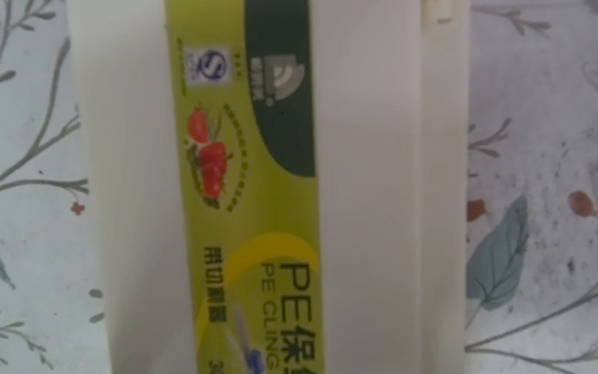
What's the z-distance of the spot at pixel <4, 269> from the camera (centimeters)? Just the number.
13.0
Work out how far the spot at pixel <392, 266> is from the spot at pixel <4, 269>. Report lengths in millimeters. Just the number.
125
